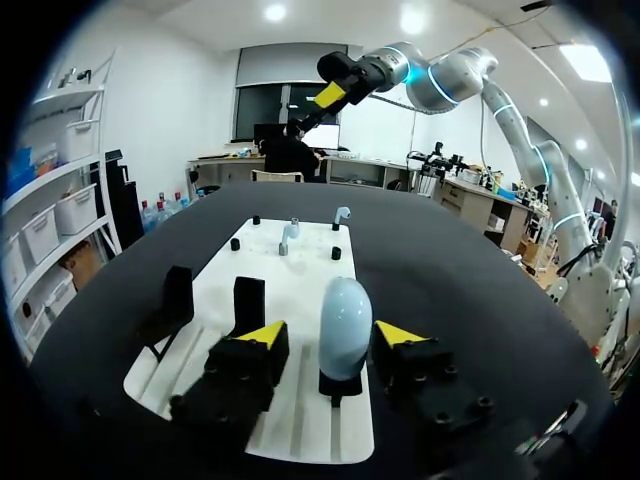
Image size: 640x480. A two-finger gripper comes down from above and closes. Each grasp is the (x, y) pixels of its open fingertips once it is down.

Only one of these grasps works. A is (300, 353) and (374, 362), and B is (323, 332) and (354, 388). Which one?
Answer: A

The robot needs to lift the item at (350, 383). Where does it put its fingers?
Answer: [[295, 343], [384, 349]]

